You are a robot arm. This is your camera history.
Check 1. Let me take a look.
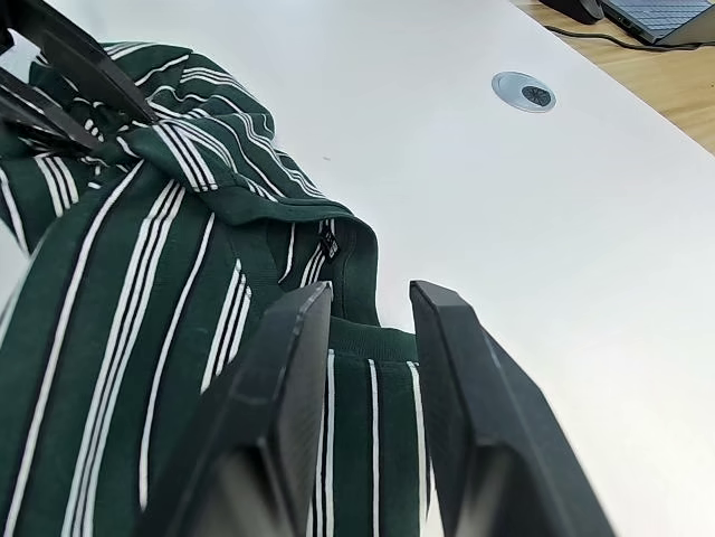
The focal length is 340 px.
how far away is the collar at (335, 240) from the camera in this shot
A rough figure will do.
18 cm

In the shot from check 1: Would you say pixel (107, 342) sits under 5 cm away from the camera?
nope

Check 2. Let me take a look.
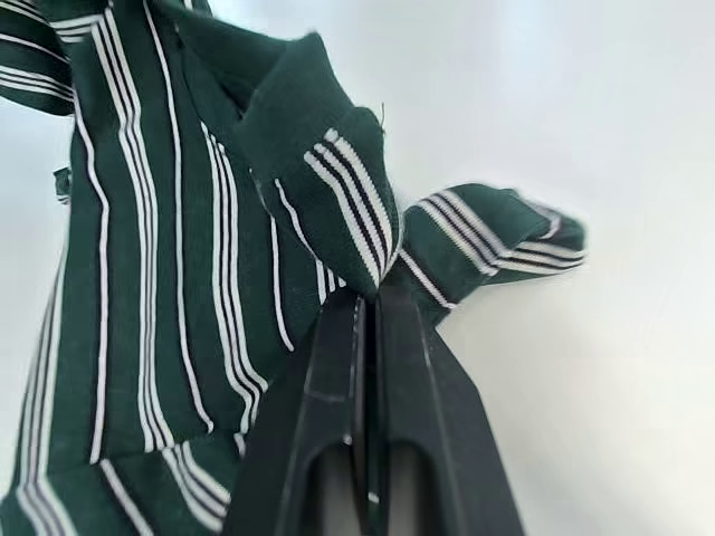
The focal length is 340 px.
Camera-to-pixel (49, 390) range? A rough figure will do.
14 cm

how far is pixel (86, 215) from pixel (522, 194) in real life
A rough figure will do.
21 cm

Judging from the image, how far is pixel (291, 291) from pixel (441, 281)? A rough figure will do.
5 cm

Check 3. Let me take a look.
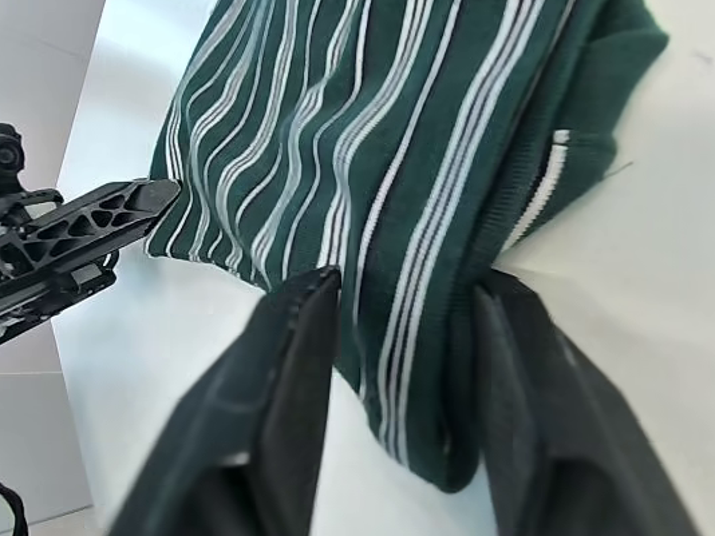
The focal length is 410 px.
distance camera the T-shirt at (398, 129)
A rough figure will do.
11 cm

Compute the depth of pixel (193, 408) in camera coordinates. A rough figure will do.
6 cm

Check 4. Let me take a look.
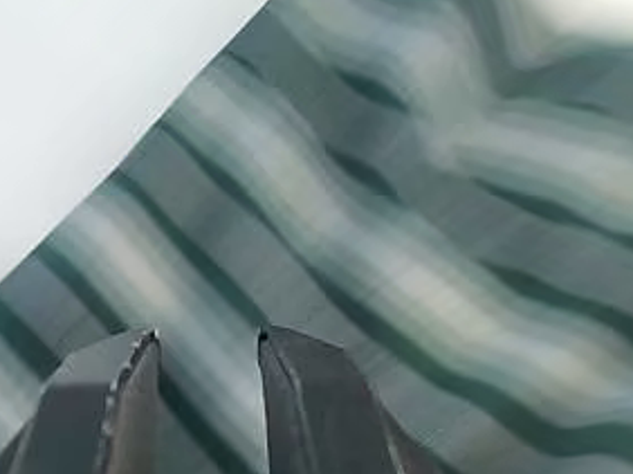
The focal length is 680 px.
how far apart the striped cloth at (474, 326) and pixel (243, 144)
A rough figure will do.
6 cm

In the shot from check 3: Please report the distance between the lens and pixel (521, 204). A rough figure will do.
8 cm

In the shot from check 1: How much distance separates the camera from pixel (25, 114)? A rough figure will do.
15 cm

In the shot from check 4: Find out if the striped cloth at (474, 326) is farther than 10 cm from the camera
yep

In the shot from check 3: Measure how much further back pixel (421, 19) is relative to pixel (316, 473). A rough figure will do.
3 cm

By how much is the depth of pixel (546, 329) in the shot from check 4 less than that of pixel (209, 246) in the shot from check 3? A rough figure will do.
6 cm

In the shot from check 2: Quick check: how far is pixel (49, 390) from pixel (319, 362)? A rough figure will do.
15 cm

